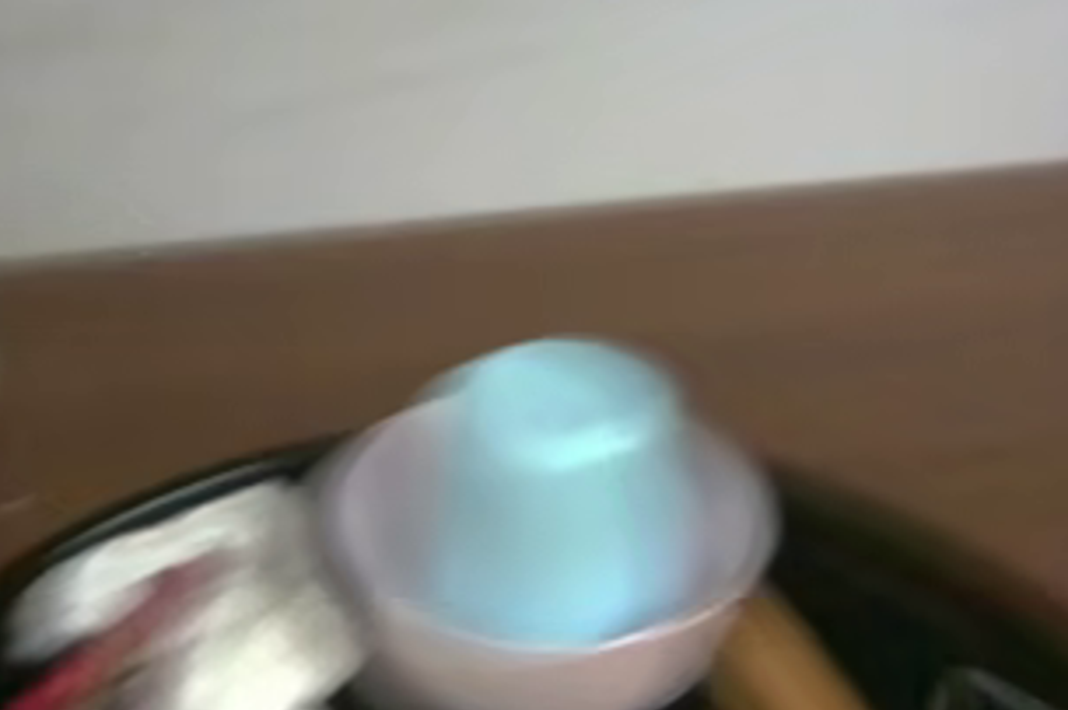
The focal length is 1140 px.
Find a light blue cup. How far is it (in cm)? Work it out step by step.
Position in the image: (565, 477)
Edges: (562, 341), (562, 645)
Apparent span = 645 - 341 = 304 px
Actual span: about 8.1 cm
Depth = focal length * actual span / apparent span = 1140 * 8.1 / 304 = 30.4 cm
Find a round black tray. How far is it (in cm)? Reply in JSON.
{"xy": [915, 613], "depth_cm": 34.2}
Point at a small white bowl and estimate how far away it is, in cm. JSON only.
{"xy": [488, 694], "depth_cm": 29.7}
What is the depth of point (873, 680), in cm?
32.2
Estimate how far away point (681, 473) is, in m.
0.320
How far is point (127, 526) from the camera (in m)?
0.373
